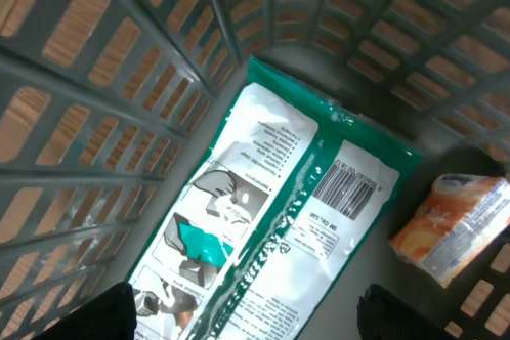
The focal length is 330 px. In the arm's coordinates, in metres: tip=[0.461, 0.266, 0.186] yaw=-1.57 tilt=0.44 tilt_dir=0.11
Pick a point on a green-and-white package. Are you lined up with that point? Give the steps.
Green-and-white package: pixel (301, 173)
Where the gripper would land: (252, 228)
Offset right in the picture ~ 0.034 m
Offset up in the picture ~ 0.041 m
Picture right, in the arm's axes = (cos(yaw), sin(yaw)) = (cos(-1.57), sin(-1.57)) = (0.001, -1.000)
Picture up, in the arm's axes = (-sin(yaw), cos(yaw)) = (1.000, 0.001)
Move = offset right * picture right + offset up * picture up = 0.034 * (0.001, -1.000) + 0.041 * (1.000, 0.001) = (0.041, -0.034) m
New position = tip + move = (0.461, 0.266) + (0.041, -0.034) = (0.502, 0.232) m
Length of the move = sqrt(0.041**2 + (-0.034)**2) = 0.053 m
Lined up (within 0.02 m)? 0.053 >= 0.02, so no
